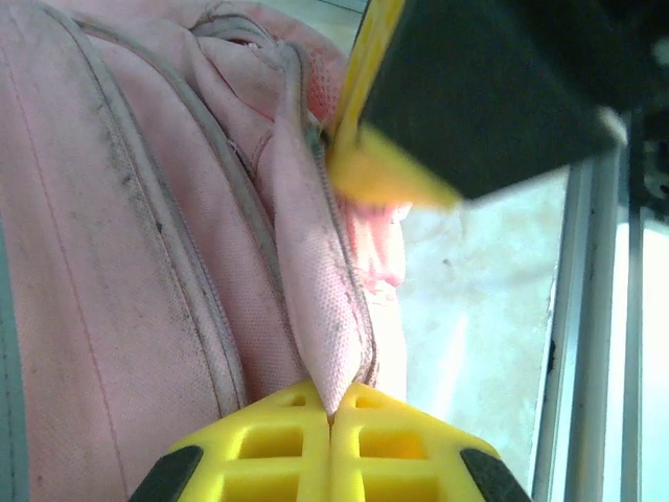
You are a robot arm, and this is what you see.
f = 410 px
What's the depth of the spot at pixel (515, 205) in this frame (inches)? 9.5 inches.
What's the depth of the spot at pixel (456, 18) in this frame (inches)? 2.7 inches.
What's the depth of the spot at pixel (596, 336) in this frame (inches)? 8.6 inches.
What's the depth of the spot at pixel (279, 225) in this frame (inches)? 3.7 inches.
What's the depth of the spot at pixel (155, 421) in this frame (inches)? 3.6 inches.
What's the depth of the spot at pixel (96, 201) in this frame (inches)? 4.2 inches.
